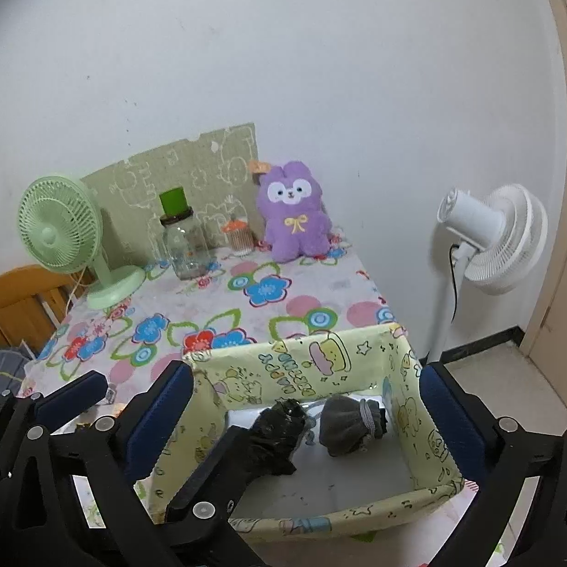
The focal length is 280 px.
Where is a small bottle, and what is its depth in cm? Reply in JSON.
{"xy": [183, 240], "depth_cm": 51.8}
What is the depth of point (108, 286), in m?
0.549
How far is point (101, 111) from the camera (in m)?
0.447
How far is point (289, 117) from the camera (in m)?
0.548
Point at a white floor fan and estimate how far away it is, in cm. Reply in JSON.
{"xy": [503, 229], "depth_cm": 52.5}
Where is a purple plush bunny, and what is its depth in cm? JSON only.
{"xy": [288, 198], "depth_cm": 54.4}
